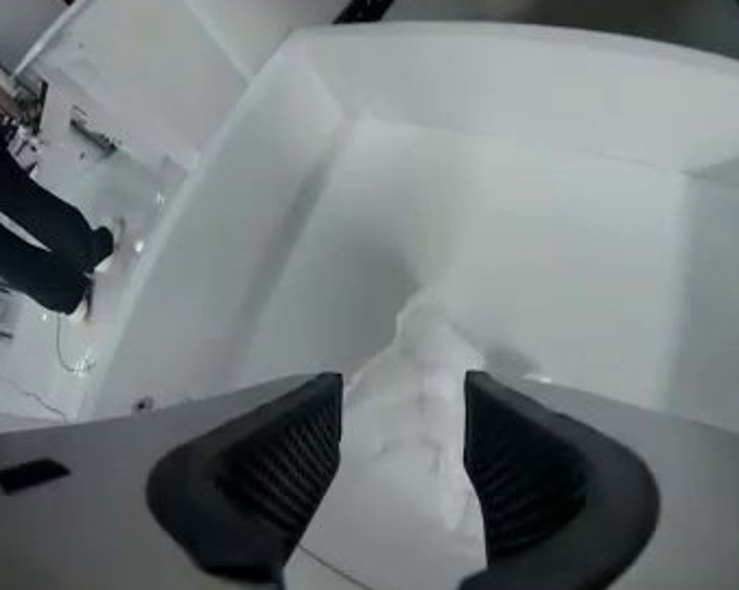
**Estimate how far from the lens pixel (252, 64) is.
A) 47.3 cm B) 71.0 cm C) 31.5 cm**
B) 71.0 cm

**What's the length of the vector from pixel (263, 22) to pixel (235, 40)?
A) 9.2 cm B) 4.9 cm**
A) 9.2 cm

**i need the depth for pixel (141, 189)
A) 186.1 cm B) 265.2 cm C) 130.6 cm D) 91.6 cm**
C) 130.6 cm

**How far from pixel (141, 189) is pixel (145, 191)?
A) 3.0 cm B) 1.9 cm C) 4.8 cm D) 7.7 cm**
C) 4.8 cm

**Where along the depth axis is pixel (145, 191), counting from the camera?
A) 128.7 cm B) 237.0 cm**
A) 128.7 cm

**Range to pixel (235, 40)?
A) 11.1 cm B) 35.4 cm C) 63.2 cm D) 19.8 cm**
C) 63.2 cm

